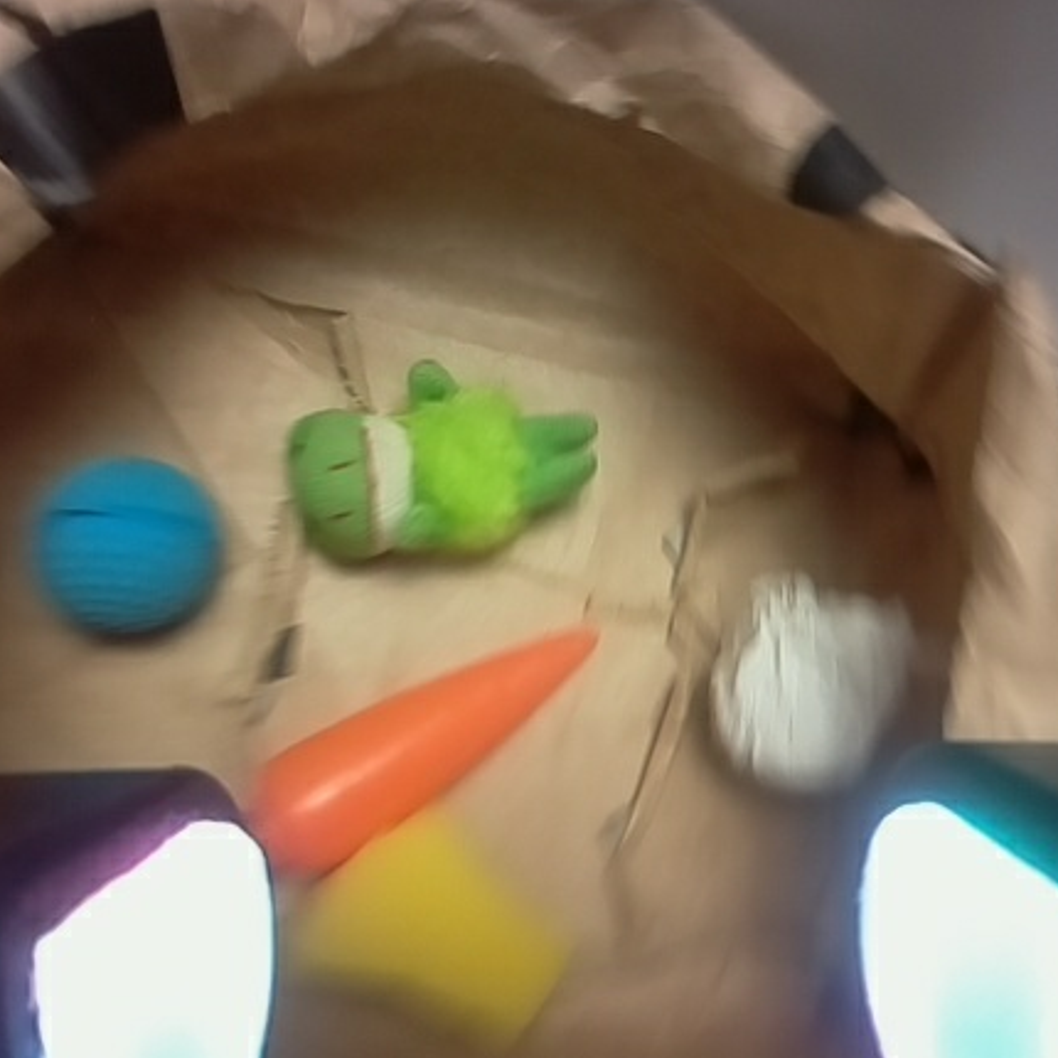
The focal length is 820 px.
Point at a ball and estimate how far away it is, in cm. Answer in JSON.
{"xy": [131, 544], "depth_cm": 17.9}
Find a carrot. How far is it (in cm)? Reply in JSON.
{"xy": [426, 741], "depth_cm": 20.2}
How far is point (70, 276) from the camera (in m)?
0.22
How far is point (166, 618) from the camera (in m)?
0.19
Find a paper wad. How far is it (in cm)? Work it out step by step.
Pixel: (805, 670)
Opposite edges: (777, 789), (837, 594)
Apparent span = √((837 − 777)² + (789 − 594)²) = 204 px
True span ≈ 4.9 cm
Depth = focal length × true span ÷ apparent span = 820 × 4.9 ÷ 204 = 19.7 cm
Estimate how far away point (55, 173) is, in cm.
14.1
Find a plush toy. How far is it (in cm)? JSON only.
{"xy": [439, 473], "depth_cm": 20.2}
